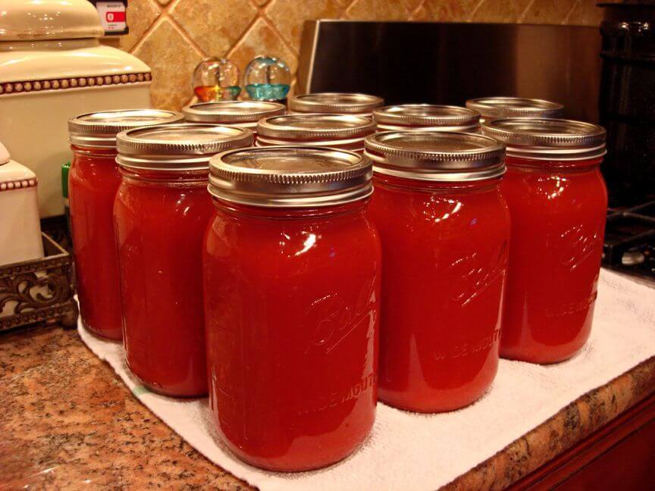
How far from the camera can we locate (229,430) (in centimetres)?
51

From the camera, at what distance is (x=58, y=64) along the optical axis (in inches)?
30.7

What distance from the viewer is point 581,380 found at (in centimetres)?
64

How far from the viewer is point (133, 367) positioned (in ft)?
2.00

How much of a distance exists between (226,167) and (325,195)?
7cm

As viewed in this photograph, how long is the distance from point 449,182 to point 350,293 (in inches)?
4.7

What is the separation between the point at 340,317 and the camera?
47 cm

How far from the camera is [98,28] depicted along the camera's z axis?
823 mm

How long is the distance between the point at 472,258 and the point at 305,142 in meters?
0.19

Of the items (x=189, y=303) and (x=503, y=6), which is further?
(x=503, y=6)

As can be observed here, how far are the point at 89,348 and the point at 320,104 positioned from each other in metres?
0.36

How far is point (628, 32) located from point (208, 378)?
0.85m

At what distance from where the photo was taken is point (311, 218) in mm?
449

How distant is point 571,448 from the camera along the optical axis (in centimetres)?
63

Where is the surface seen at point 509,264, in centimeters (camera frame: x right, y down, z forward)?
(17, 2, 64)

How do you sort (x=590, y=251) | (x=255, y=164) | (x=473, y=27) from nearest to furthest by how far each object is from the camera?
1. (x=255, y=164)
2. (x=590, y=251)
3. (x=473, y=27)

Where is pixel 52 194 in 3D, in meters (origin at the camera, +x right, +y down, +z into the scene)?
(-0.34, -0.06, 0.81)

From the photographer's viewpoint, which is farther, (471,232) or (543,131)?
(543,131)

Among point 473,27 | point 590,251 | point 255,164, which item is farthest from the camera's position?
point 473,27

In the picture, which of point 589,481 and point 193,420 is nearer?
point 193,420

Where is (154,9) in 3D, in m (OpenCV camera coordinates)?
(-0.27, -0.37, 1.04)

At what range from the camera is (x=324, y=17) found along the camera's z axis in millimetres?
1245

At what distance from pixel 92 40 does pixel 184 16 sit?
0.93ft
